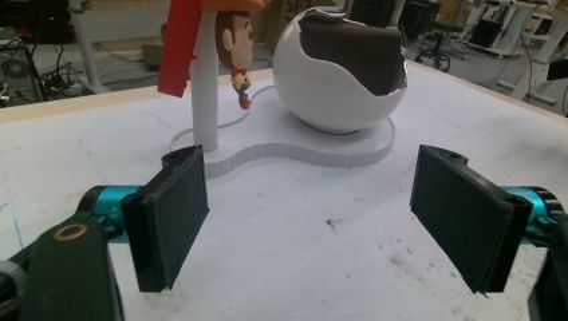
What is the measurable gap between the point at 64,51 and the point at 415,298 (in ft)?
8.040

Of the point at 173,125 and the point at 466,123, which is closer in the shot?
the point at 173,125

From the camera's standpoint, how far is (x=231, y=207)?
0.217m

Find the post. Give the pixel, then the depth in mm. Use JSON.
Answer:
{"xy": [202, 100], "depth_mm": 222}

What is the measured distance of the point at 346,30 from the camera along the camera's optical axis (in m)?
0.260

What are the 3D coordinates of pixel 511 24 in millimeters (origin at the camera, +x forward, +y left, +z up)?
(3116, -2449, 1472)

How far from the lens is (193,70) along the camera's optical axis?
0.210 meters

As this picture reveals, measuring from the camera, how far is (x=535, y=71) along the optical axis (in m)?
2.190

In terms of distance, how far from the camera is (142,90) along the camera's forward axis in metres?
0.353

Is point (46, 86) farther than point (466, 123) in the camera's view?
Yes

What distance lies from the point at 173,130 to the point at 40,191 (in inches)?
4.64

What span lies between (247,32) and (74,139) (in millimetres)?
188

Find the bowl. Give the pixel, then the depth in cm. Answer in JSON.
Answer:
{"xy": [342, 68], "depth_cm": 23.4}

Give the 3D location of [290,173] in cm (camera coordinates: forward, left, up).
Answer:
(26.1, -0.5, -1.1)

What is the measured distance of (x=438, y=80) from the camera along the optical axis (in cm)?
56.2

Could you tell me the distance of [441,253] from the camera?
211 millimetres

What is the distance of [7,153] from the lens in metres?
0.230

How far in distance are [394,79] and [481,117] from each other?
26.7 centimetres

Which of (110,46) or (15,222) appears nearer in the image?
(15,222)
